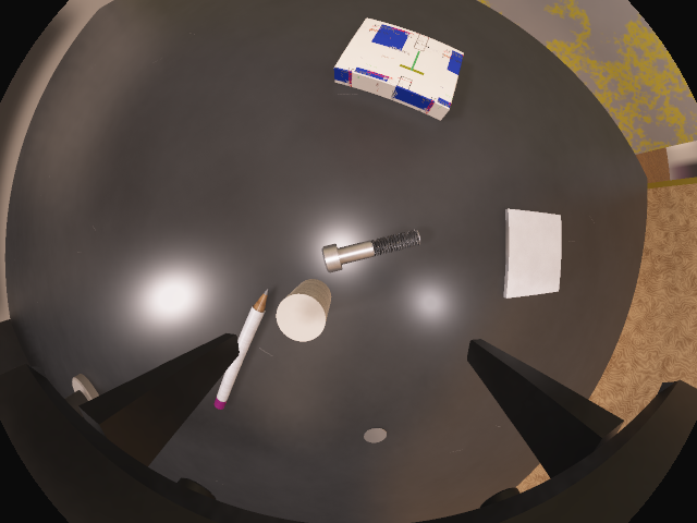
Verify: the tile at x=532, y=253 has smaller depth from the camera than the box at x=401, y=67. Answer: Nope.
Which has more distance from the camera: the cylinder at x=304, y=311 or the bolt at x=367, y=250? Answer: bolt
I'm checking: the coin at x=375, y=435 further than 10 cm from the camera? Answer: Yep.
What distance separates point x=541, y=309 from the camera? Answer in cm. Answer: 17.7
Find the distance between the pen at x=243, y=347 and the camera. Answer in cm. Answer: 16.6
